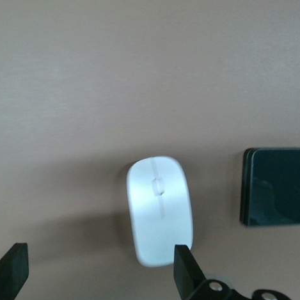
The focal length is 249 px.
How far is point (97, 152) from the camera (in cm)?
24.1
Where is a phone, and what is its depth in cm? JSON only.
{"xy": [277, 186], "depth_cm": 25.2}
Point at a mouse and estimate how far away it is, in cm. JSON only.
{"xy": [160, 211], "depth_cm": 22.4}
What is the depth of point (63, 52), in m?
0.228
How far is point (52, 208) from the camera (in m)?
0.242
